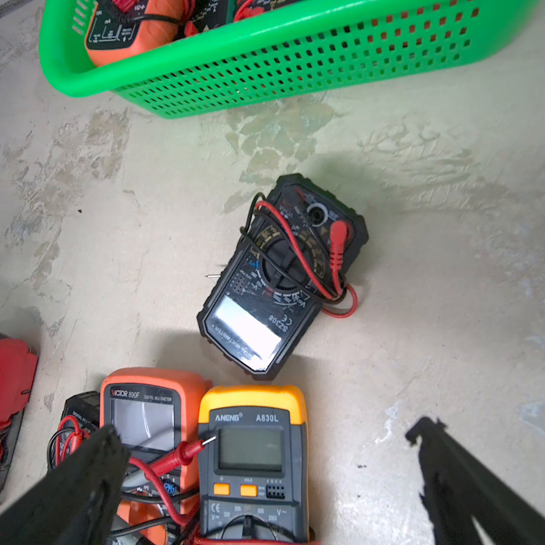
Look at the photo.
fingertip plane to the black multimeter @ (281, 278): 11 centimetres
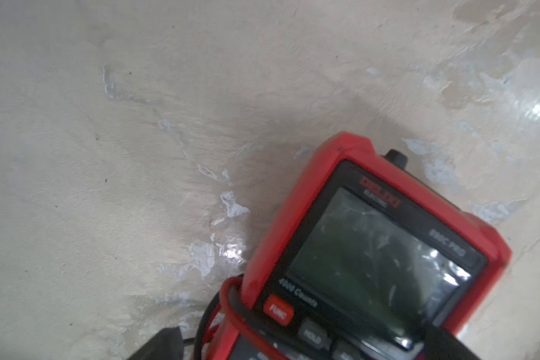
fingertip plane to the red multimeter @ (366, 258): 1 centimetre
